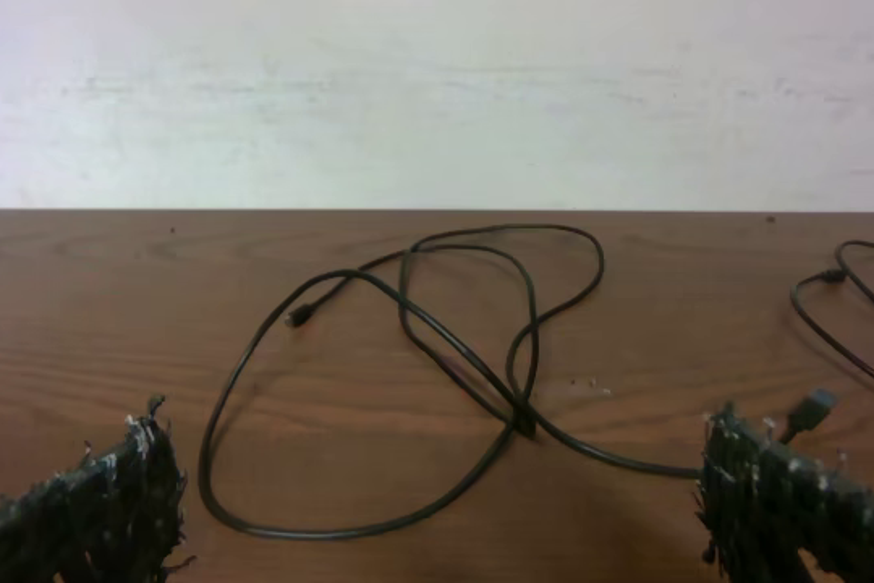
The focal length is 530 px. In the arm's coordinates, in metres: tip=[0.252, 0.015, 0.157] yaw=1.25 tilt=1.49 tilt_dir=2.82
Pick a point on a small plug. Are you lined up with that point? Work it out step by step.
Small plug: at (811, 412)
Where the gripper would land if lowered vertically: below the image
Offset right in the image ≈ 0.219 m
Offset up in the image ≈ 0.171 m
Image right, in the arm's axes = (cos(yaw), sin(yaw)) = (cos(1.25), sin(1.25)) = (0.315, 0.949)
Image up, in the arm's axes = (-sin(yaw), cos(yaw)) = (-0.949, 0.315)
Move = offset right × image right + offset up × image up = 0.219 × (0.315, 0.949) + 0.171 × (-0.949, 0.315) = (-0.093, 0.262) m
Target = tip + move = (0.252, 0.015) + (-0.093, 0.262) = (0.159, 0.277) m
Length of the move = √((-0.093)² + 0.262²) = 0.278 m
Lined up (within 0.02 m)? 0.278 ≥ 0.02, so no
